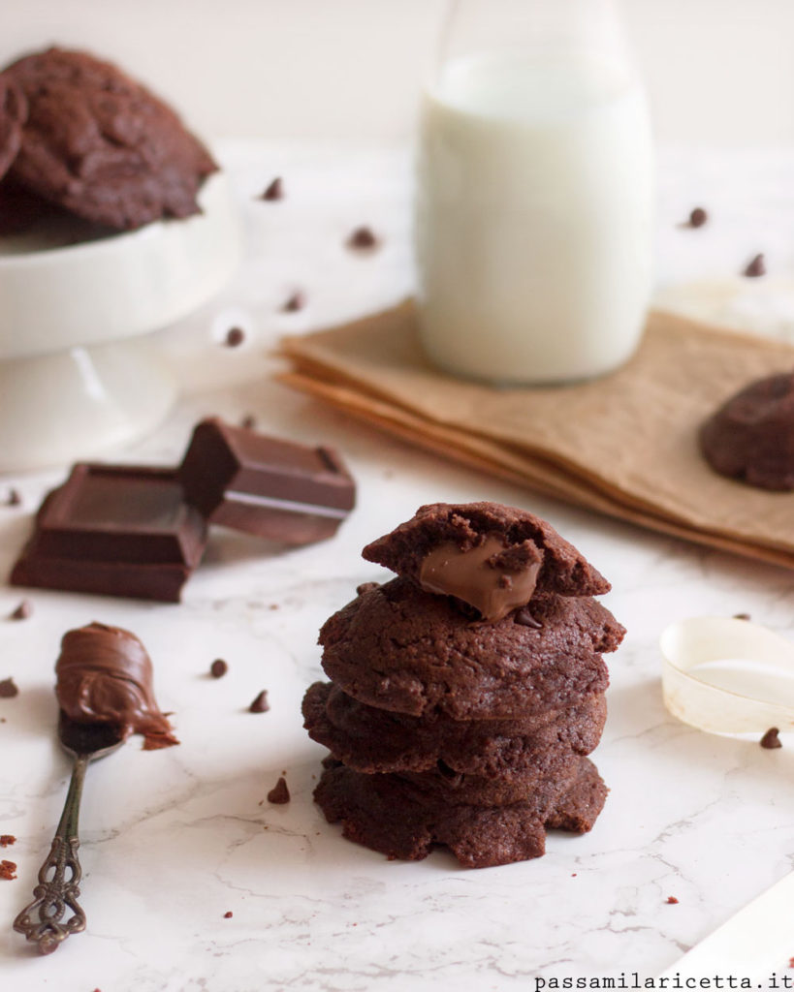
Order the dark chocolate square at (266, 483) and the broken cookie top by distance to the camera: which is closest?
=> broken cookie top
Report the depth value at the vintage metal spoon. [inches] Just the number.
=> 17.5
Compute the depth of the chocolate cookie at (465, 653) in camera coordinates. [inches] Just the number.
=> 17.1
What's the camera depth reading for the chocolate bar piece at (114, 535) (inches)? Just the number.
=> 21.8
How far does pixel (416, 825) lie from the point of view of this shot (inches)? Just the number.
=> 17.7
